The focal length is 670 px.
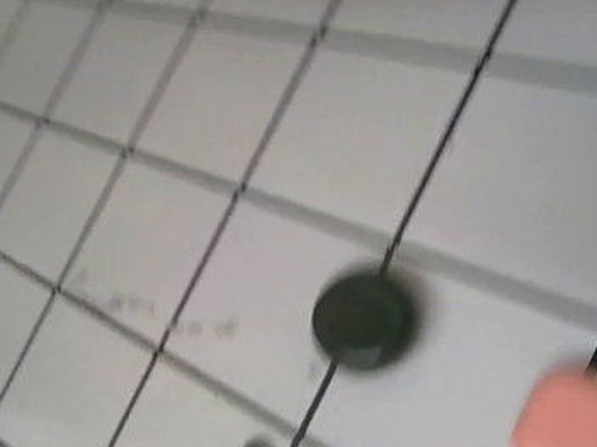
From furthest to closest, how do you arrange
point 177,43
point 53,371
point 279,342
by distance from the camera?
point 177,43
point 53,371
point 279,342

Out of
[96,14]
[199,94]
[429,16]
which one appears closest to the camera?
[429,16]

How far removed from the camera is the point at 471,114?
33.1cm

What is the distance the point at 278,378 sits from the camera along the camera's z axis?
32.4cm

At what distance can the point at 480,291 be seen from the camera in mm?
296

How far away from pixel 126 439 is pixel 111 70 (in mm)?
259

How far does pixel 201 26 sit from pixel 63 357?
229 millimetres

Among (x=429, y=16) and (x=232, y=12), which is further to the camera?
(x=232, y=12)

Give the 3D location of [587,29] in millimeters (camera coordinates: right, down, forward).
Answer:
(130, -87, 321)

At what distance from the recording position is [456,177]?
0.32m

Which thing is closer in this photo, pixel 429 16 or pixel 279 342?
pixel 279 342

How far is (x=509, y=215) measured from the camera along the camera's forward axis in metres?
0.30

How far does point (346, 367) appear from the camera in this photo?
0.978 feet

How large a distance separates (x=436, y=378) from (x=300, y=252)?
96 millimetres

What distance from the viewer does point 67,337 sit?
0.40 m

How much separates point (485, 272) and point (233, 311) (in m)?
0.13

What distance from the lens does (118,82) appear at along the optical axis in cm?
46.5

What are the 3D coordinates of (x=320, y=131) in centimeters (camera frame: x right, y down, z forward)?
(1.1, -4.9, 36.9)

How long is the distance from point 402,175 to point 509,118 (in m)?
0.05

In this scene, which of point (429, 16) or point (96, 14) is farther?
point (96, 14)

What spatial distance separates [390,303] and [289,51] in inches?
6.95

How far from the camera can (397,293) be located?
0.30 meters

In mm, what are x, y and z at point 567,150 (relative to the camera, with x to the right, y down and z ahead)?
(116, -31, 304)
